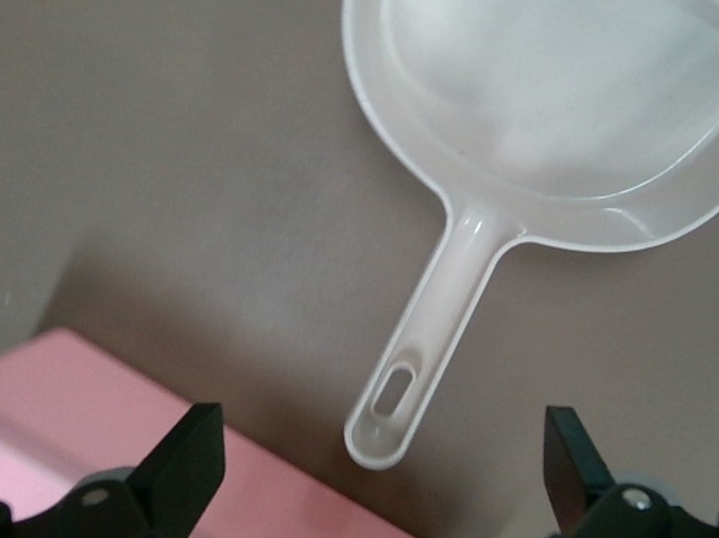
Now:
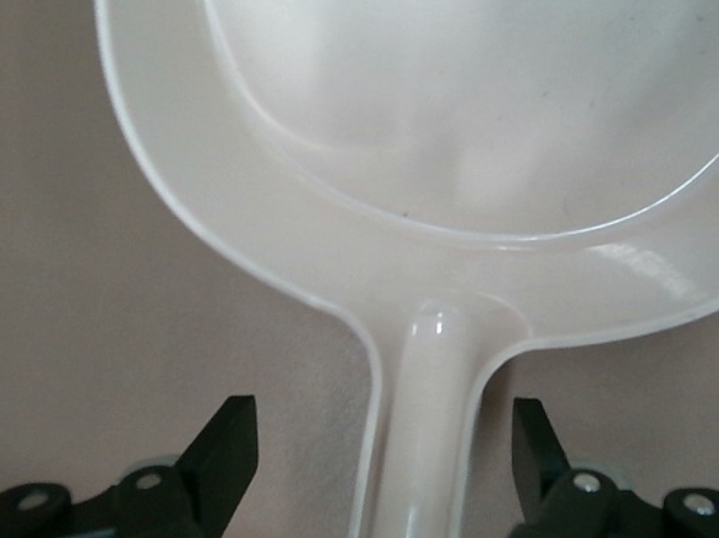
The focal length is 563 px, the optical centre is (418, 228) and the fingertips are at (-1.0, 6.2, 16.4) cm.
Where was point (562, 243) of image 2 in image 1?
[549, 199]
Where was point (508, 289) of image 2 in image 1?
[516, 211]
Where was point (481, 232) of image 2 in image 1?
[501, 177]
